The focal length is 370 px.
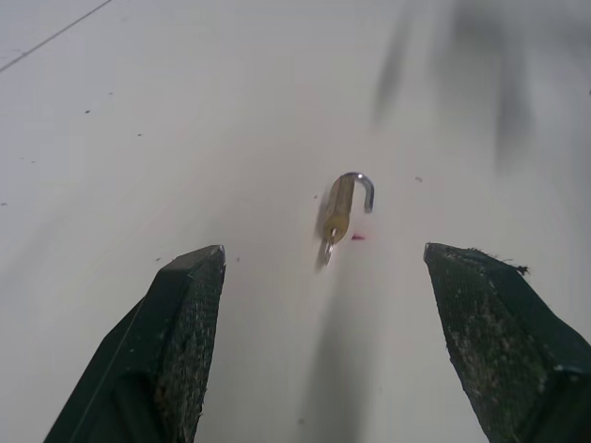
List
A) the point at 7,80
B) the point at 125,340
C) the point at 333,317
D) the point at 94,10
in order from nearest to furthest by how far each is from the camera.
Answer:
the point at 125,340, the point at 333,317, the point at 7,80, the point at 94,10

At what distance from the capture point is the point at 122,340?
0.208ft

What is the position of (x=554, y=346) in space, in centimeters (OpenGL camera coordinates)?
(4.2, -2.1, -5.9)

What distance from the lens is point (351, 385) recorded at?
13.3cm

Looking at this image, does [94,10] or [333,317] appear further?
[94,10]

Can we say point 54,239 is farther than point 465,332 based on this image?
Yes

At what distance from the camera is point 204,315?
82mm

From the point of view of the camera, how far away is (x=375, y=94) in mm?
241

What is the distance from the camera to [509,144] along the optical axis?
0.751 ft

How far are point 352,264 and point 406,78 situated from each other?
0.157 m

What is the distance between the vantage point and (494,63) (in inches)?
11.04

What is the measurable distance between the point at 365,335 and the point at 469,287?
0.242 feet

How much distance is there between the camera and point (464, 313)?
81 mm

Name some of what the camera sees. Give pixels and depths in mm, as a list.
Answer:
- padlock (336, 209): 176 mm

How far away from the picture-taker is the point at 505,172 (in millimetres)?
214

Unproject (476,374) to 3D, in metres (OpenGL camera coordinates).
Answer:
(0.037, -0.032, -0.075)

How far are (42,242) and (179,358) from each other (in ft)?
0.416

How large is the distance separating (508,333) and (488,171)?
0.172 metres
